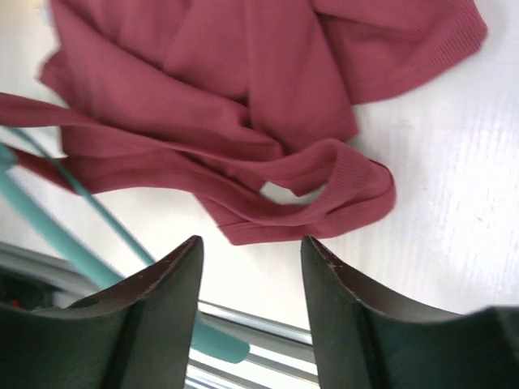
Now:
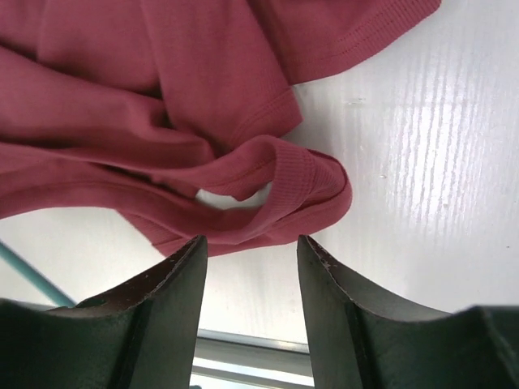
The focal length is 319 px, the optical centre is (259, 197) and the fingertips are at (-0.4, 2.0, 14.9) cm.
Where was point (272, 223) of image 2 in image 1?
[324, 214]
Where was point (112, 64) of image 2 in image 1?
[216, 77]
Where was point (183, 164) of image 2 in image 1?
[258, 158]
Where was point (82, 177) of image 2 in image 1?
[172, 165]
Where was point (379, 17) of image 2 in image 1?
[430, 56]
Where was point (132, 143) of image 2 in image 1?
[219, 139]
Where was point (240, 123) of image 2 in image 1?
[307, 131]
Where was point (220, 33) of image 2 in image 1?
[301, 60]
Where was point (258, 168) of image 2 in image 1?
[319, 167]
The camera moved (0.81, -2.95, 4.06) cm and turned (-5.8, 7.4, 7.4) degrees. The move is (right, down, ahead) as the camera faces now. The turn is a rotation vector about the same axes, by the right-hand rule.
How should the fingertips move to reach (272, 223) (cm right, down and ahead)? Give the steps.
Same point in image 1: (324, 214)
Lens distortion: small
Without the rotation = (324, 214) rotated by (5.8, -7.4, -7.4) degrees = (282, 176)
Parallax in y = 176 - 223 = -47 px
Pixels from centre = 176 - 197 = -21 px
Depth = (focal length * move down - pixels from centre * move ahead) / parallax = (319 * (-2.95) - (-21) * 4.06) / (-47) = (-941.05 - (-85.26)) / (-47) = -855.79 / (-47) = 18.2 cm
Right of the camera = (x - centre x) * depth / focal length = (272 - 259) * 18.2 / 319 = 0.7 cm
Down from the camera = (y - centre y) * depth / focal length = (223 - 197) * 18.2 / 319 = 1.5 cm
Offset = (right, down, depth) - fingertips = (0.7, 1.5, 18.2) - (-0.4, 2.0, 14.9) = (1.1, -0.5, 3.3) cm
Between the fingers? no
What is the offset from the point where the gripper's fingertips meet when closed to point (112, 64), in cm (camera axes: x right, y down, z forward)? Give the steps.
Same point in image 1: (216, 77)
Lens distortion: small
Without the rotation = (216, 77) rotated by (5.8, -7.4, -7.4) degrees = (152, 44)
Parallax in x = 152 - 112 = 40 px
Pixels from centre = 152 - 259 = -107 px
Depth = (focal length * move right - pixels from centre * move ahead) / parallax = (319 * 0.81 - (-107) * 4.06) / 40 = (258.39 - (-434.42)) / 40 = 692.81 / 40 = 17.3 cm
Right of the camera ~ -8.1 cm
Down from the camera ~ -7.3 cm
Offset = (right, down, depth) - fingertips = (-8.1, -7.3, 17.3) - (-0.4, 2.0, 14.9) = (-7.7, -9.3, 2.4) cm
Between the fingers? no
